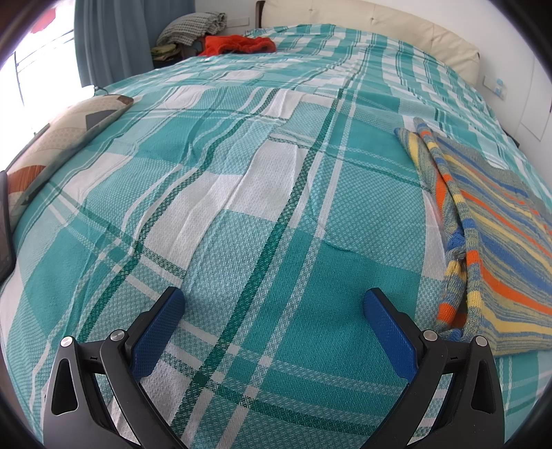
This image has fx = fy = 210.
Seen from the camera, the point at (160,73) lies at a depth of 61cm.
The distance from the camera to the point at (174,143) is 17cm.
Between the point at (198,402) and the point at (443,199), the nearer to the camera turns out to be the point at (198,402).
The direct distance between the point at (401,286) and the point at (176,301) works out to 11cm.
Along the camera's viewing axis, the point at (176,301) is 8cm out.
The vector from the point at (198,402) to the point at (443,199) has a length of 19cm.
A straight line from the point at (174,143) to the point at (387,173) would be 19cm long.
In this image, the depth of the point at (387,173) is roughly 15cm.
